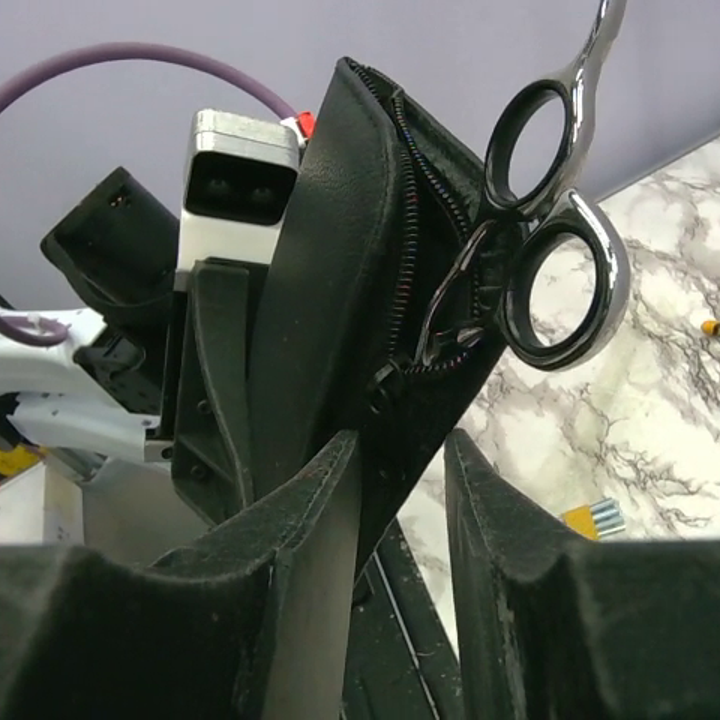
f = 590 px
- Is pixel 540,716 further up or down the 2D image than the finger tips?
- down
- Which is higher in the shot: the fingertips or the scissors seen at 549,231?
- the scissors seen at 549,231
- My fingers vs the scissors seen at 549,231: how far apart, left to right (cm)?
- 2.9 centimeters to the right
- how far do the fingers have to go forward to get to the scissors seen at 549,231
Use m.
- 0.006 meters
